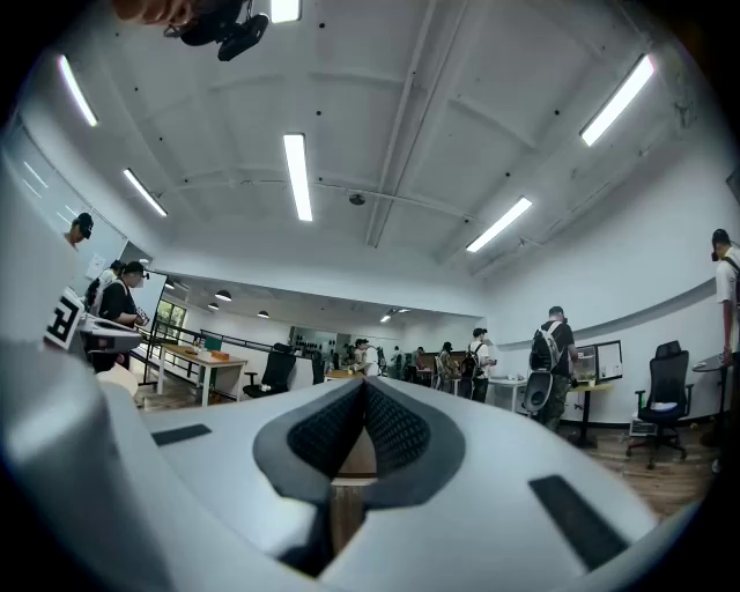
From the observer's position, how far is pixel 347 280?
11.088 feet

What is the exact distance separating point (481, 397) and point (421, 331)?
366.7cm

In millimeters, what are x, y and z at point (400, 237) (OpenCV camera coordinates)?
(698, -1090, 3490)

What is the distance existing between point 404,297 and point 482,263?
2.081 metres

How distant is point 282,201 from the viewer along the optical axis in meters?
2.916

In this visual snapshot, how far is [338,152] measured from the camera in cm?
199.9

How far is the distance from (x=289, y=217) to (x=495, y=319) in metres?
5.016

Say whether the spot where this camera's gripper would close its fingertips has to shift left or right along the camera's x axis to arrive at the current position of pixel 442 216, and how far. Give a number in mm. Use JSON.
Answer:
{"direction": "right", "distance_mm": 1332}

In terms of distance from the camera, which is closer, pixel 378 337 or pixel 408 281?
pixel 408 281

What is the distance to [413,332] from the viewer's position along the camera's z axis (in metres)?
6.049

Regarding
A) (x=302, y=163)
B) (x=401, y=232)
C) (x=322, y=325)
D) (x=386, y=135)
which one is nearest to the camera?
(x=302, y=163)

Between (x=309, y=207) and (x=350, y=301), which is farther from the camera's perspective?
(x=350, y=301)

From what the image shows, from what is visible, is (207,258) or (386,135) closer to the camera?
(386,135)

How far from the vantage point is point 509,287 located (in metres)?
3.104

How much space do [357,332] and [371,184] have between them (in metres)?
4.675

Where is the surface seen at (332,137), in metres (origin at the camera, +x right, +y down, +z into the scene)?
(-0.448, -1.989, 1.806)

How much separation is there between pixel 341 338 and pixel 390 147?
5.417m

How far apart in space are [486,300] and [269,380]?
474.4 cm

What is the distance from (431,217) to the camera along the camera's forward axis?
2.862 m

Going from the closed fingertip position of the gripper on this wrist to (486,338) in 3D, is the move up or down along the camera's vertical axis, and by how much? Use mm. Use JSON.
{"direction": "down", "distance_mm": 1044}

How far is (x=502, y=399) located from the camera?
2787mm

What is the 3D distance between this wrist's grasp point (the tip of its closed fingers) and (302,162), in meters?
1.985

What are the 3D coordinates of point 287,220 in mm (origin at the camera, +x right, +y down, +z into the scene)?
(-1774, -1558, 3535)

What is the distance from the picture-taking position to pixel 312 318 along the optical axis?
19.437 ft

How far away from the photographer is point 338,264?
3.454 meters

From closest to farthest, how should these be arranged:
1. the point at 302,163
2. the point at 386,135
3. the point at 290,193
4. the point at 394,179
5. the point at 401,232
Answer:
the point at 302,163
the point at 386,135
the point at 394,179
the point at 290,193
the point at 401,232

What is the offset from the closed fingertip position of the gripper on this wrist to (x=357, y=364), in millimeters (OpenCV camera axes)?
(-181, 1487, 3307)
